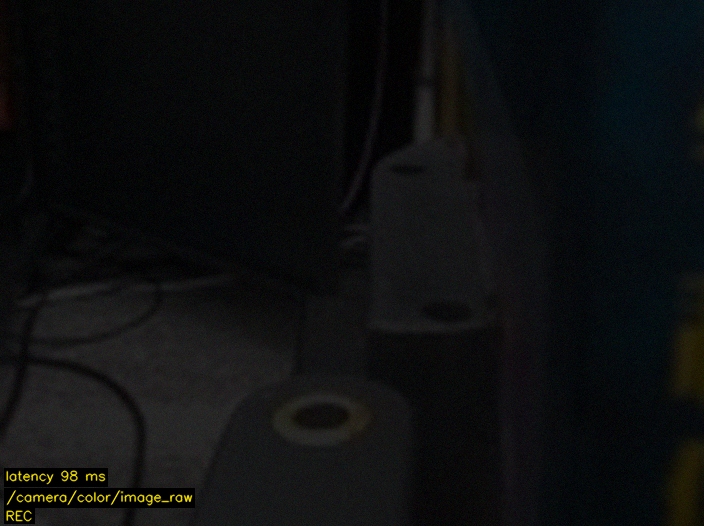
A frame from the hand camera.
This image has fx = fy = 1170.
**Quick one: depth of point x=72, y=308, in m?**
Roughly 1.9 m

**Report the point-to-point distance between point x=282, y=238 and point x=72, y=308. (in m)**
Roughly 0.4 m

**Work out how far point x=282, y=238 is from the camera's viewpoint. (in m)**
Roughly 1.7 m

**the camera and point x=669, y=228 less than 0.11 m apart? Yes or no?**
Yes

